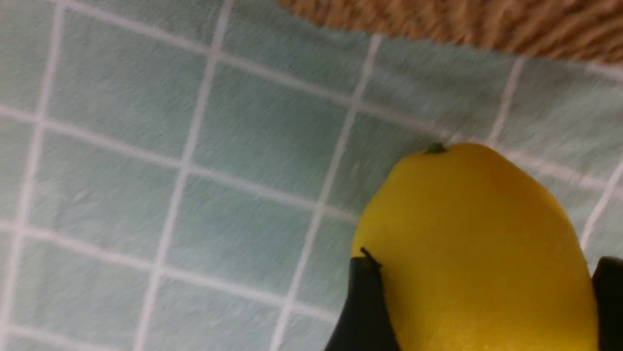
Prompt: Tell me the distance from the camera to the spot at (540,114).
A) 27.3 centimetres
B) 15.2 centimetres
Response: B)

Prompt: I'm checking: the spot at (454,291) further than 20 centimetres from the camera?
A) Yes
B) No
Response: B)

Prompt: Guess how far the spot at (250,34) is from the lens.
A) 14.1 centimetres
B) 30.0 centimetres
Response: A)

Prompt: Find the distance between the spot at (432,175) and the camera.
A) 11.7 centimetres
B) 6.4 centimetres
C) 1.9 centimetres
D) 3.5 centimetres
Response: A)

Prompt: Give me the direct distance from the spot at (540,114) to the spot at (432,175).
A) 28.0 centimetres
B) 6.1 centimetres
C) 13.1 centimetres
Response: B)

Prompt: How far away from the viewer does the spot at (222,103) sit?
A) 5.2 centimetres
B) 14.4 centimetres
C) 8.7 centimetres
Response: B)

